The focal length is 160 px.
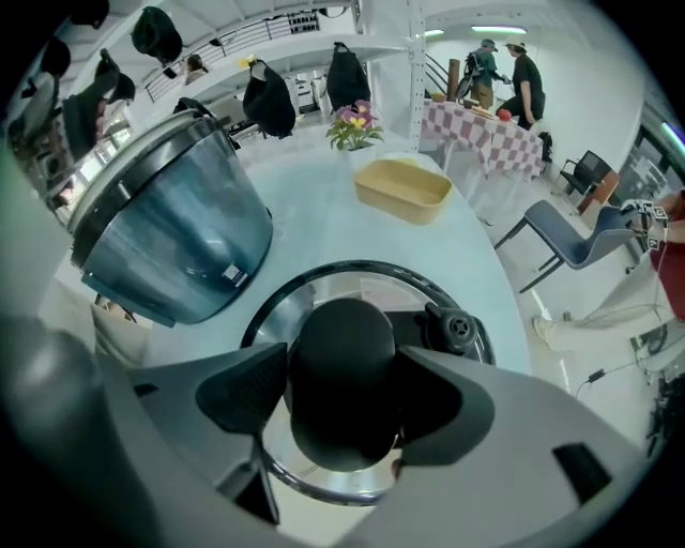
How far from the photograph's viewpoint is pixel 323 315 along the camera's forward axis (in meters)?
0.104

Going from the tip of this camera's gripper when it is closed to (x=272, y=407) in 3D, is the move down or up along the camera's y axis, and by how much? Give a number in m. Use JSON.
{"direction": "down", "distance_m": 0.040}

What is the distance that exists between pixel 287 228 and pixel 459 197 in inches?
13.67

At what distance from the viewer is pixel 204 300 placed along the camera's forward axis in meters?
0.158

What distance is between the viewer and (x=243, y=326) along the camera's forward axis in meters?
0.187

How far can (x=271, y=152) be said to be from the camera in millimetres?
607

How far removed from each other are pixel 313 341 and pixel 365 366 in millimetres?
37

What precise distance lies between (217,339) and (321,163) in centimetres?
49.7

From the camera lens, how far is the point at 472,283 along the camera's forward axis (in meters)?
0.186

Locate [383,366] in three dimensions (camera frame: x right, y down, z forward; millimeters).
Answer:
(28, 63, 94)

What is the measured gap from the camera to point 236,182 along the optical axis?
159 mm

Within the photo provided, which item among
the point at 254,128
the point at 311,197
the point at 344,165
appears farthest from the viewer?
the point at 254,128

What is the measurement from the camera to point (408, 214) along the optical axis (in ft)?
0.795

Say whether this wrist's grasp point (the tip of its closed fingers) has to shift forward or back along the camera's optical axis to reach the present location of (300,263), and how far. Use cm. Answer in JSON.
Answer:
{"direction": "forward", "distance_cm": 12.4}

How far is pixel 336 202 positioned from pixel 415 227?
155 millimetres

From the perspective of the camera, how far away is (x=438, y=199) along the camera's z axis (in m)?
0.258

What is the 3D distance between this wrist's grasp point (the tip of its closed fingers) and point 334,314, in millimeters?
24

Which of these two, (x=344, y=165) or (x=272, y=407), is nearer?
(x=272, y=407)

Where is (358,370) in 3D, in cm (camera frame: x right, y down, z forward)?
(1.1, 6.4, 9.2)

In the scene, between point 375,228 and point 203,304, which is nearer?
point 203,304

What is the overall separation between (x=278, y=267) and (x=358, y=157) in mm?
278

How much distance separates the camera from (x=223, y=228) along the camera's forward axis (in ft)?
0.502

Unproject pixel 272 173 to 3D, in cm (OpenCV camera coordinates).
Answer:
(-21.8, -30.4, 44.5)

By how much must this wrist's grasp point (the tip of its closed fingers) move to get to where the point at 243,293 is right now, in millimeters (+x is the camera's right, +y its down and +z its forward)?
(-133, -18, 102)

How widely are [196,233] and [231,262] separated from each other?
5.4cm

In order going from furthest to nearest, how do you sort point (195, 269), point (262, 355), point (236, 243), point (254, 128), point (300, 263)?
point (254, 128), point (300, 263), point (236, 243), point (195, 269), point (262, 355)

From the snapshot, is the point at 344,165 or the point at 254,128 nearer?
the point at 344,165
